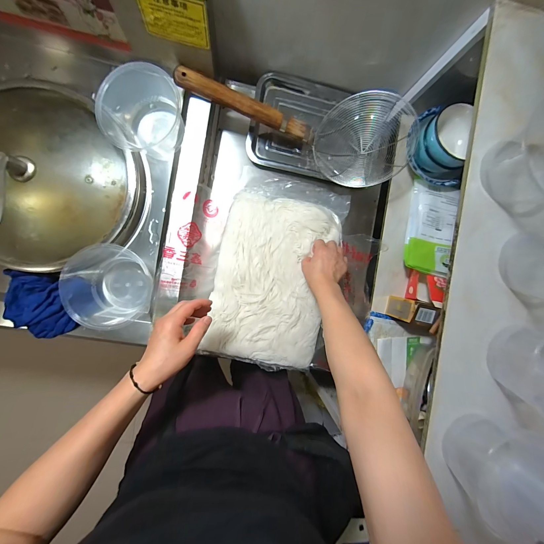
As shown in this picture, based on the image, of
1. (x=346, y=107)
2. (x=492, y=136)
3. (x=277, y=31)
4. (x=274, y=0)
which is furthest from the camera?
(x=346, y=107)

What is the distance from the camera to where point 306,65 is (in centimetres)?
53.6

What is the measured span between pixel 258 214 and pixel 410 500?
0.488 m

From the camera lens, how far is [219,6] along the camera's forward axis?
1.430 ft

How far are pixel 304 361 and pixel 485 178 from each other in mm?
467

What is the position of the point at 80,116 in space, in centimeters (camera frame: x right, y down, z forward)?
(-33.4, -27.1, 44.2)

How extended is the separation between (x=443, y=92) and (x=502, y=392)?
1.882 feet

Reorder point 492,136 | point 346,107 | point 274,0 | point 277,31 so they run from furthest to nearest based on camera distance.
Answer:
point 346,107, point 277,31, point 274,0, point 492,136

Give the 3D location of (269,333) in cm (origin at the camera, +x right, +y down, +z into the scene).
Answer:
(-0.6, 13.7, 56.3)

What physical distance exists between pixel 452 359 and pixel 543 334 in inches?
5.93

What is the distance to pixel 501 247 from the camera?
381mm

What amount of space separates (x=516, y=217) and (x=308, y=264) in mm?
328

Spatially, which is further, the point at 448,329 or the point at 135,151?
the point at 135,151

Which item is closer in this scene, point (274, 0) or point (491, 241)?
point (491, 241)

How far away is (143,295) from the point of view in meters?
0.499

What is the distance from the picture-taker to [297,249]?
570mm

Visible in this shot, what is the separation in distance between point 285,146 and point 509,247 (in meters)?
0.460

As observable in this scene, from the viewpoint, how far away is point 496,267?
38.4cm

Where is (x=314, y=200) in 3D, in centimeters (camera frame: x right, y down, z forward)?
(9.8, -16.6, 58.7)

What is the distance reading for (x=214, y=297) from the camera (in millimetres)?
551

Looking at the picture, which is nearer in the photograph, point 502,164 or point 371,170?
point 502,164

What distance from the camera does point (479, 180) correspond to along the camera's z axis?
374 millimetres

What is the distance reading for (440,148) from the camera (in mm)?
511
